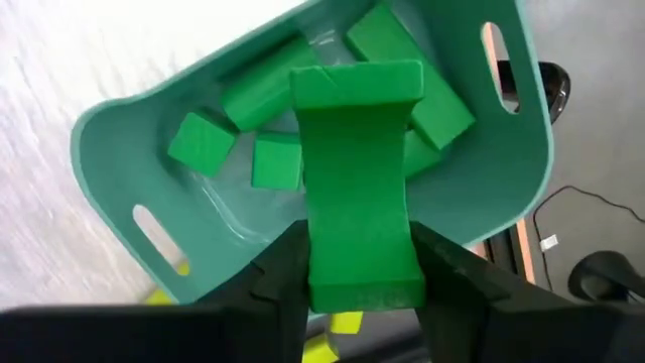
Camera distance of the spot at x=353, y=102, in inches? Digits only.
3.1
What is the distance between the spot at x=353, y=102 and the green block @ x=359, y=182, measured point to point, in inches? Digits only.
0.9
Which is at a greater distance from the camera, the green block @ x=359, y=182 or the teal tray @ x=111, y=160?
teal tray
Depth reading at the spot at x=152, y=200, in inches? Digits only.
7.1
Is it the case that the spot at x=76, y=153 lies farther from the camera than the spot at x=203, y=202? Yes or no?
no
How far apart are the teal tray @ x=111, y=160 and the spot at x=76, y=153 in real space, point to point, in inches? Digits only.
0.7
Is the spot at x=138, y=63 more than 10 inches from where the picture was taken? Yes or no?
no
Which is nearer in depth, the spot at x=620, y=137 or the spot at x=362, y=236?
spot at x=362, y=236
